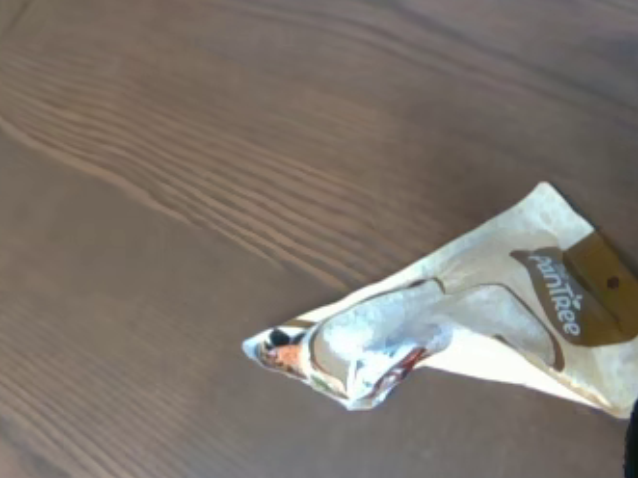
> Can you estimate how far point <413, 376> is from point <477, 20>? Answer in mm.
280
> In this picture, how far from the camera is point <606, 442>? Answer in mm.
372
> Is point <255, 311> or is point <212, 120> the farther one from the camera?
point <212, 120>
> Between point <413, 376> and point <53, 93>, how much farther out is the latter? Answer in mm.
132
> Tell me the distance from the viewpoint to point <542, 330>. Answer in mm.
348
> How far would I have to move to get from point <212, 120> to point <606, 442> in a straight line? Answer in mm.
345
